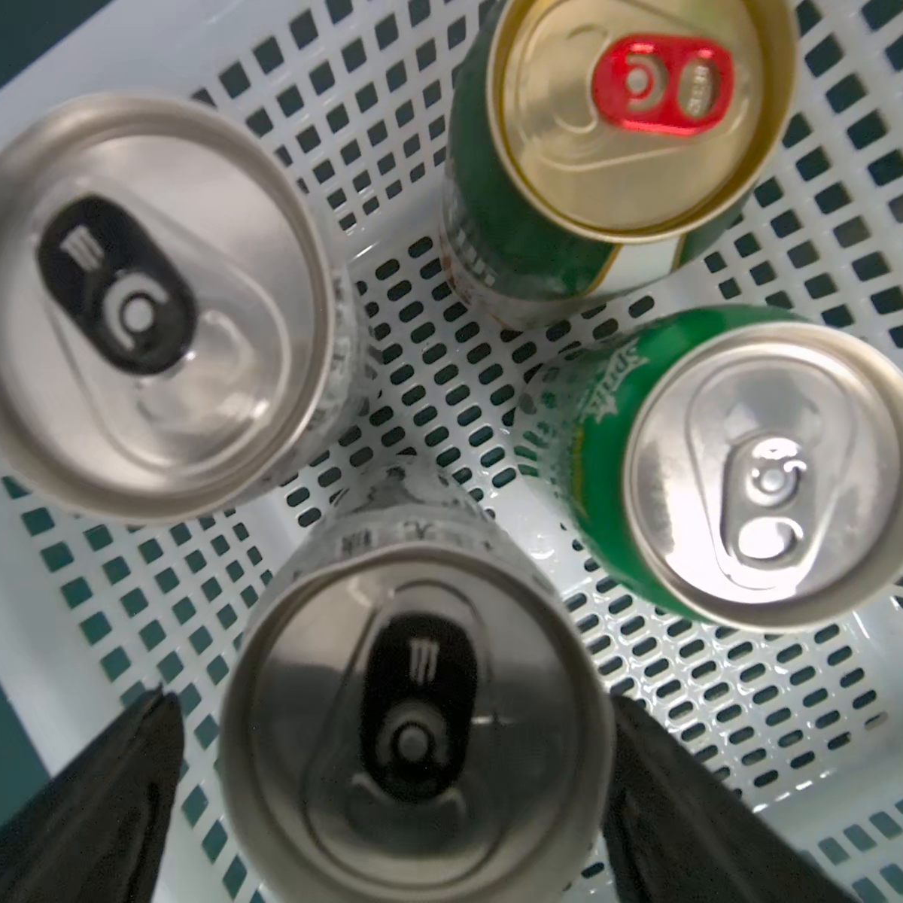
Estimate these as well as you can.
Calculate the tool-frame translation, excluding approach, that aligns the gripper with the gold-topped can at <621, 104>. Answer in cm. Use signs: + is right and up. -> 4.2, 9.7
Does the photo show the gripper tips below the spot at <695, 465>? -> yes
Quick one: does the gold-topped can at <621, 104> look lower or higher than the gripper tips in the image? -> higher
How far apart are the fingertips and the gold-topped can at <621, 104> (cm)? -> 11.4
